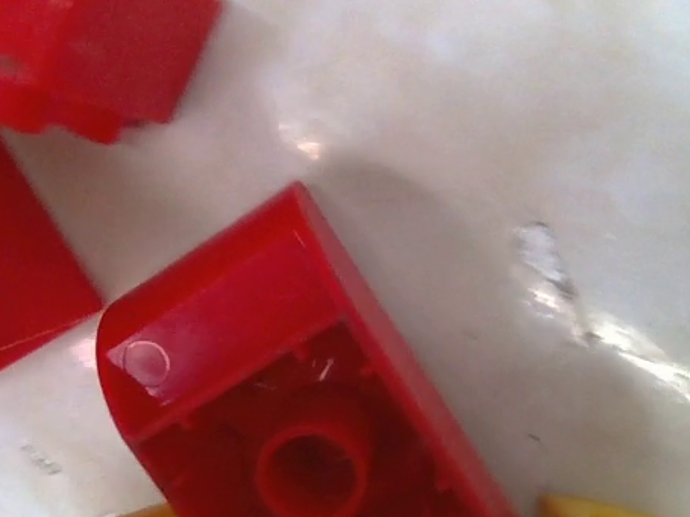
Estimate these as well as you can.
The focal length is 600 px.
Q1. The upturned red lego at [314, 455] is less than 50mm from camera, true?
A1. nope

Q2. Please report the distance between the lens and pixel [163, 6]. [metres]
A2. 0.072m

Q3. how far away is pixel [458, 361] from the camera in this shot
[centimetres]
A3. 8.7cm

